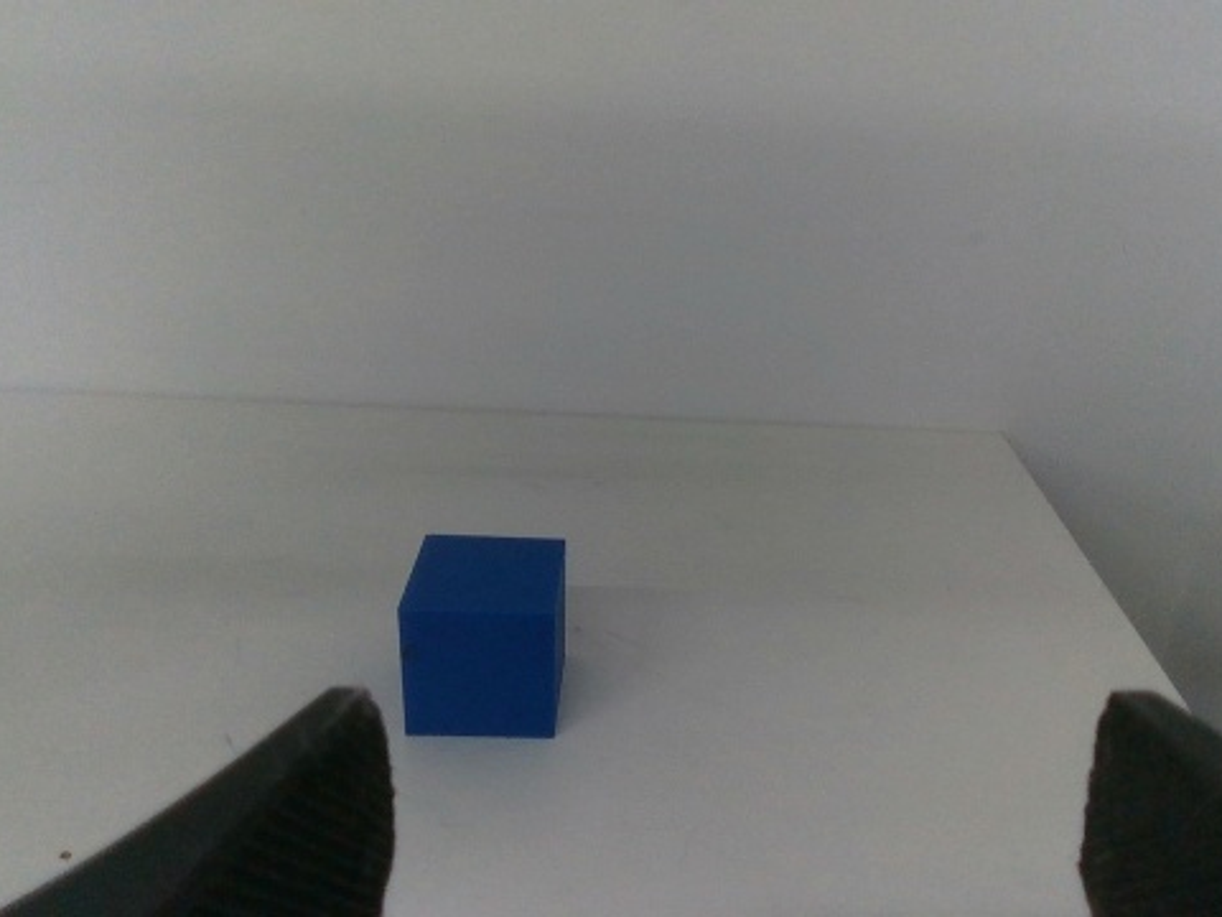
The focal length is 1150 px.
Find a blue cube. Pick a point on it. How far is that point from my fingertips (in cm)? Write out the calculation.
Where the fingertips would meet: pixel (738, 775), depth ≈ 11.9 cm
Blue cube: pixel (484, 599), depth ≈ 37.7 cm
Ahead = object depth - fingertip depth = 37.7 - 11.9 = 25.8 cm
Right of the fingertips ≈ -6.7 cm
Down from the fingertips ≈ 1.2 cm
Distance = √(ahead² + right² + down²) = √(25.8² + (-6.7)² + 1.2²) = 26.7 cm
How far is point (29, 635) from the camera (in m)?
0.436
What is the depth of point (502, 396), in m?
0.660
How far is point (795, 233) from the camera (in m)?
0.622
